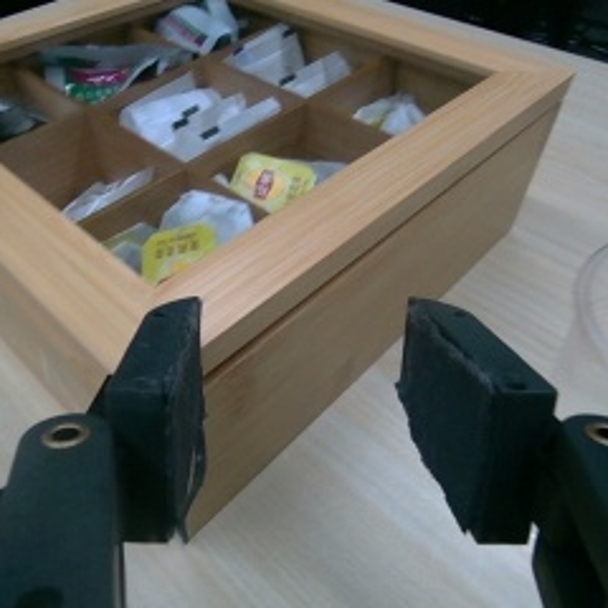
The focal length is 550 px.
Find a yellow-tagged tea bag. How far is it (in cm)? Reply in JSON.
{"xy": [176, 247], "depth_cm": 18.5}
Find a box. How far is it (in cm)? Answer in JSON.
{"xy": [305, 285], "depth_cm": 15.1}
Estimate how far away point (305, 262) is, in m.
0.150
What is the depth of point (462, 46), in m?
0.258
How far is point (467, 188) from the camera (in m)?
0.209
